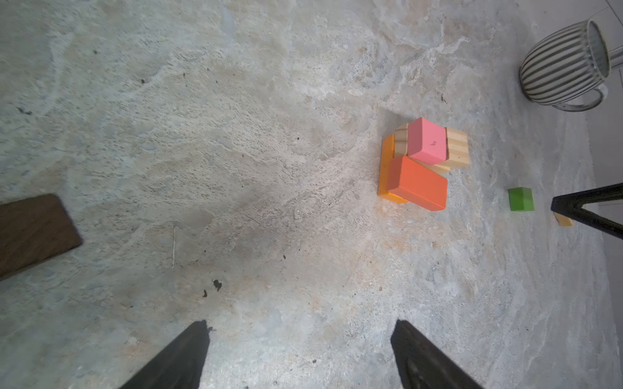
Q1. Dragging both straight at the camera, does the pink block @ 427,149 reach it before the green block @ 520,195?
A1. yes

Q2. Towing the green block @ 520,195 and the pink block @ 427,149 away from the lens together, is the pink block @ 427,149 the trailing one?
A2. yes

